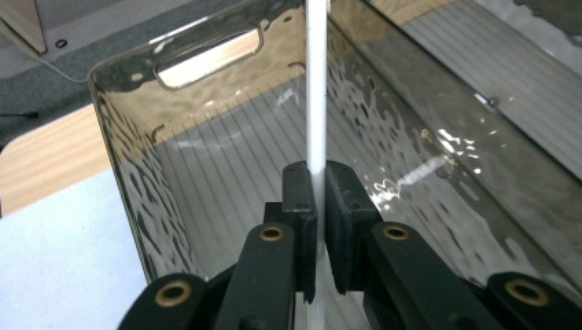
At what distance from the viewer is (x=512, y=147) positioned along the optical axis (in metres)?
0.151

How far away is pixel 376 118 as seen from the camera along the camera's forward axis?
0.641ft

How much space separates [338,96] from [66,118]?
266 millimetres

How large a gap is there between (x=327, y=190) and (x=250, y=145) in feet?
0.500

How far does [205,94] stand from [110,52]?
4.240 ft

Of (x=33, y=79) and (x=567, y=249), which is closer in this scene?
(x=567, y=249)

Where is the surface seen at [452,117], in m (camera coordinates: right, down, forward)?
(0.097, -0.029, 0.179)

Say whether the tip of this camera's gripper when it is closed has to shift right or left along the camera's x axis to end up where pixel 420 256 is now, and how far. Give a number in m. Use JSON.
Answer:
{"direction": "right", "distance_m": 0.017}

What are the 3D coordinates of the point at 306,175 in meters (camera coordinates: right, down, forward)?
(0.005, 0.003, 0.094)

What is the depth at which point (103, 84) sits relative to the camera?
0.637 feet

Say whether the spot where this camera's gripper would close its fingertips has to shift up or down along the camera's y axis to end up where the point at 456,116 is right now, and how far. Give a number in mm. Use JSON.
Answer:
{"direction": "up", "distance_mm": 37}

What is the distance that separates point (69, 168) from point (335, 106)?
0.242m

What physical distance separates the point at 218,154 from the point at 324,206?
159 millimetres

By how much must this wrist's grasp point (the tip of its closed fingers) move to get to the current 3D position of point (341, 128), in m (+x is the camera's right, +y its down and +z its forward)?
(0.030, -0.037, 0.124)

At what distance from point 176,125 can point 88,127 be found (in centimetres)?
10.3

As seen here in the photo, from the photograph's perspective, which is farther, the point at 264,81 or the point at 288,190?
the point at 264,81

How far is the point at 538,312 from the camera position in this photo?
1.98 inches

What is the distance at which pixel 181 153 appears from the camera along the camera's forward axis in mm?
240

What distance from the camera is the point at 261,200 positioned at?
8.56 inches

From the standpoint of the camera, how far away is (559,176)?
0.449 ft

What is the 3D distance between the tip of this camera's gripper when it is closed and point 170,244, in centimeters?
10.5

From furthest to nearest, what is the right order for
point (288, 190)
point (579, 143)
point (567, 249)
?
point (579, 143), point (567, 249), point (288, 190)

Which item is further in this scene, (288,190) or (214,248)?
(214,248)

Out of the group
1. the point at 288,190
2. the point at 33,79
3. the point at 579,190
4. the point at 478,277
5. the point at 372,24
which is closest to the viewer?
the point at 288,190

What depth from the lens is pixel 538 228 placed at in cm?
16.5

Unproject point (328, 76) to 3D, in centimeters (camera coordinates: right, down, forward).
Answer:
(2.9, -6.9, 23.1)

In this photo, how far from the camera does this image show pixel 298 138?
0.777 feet
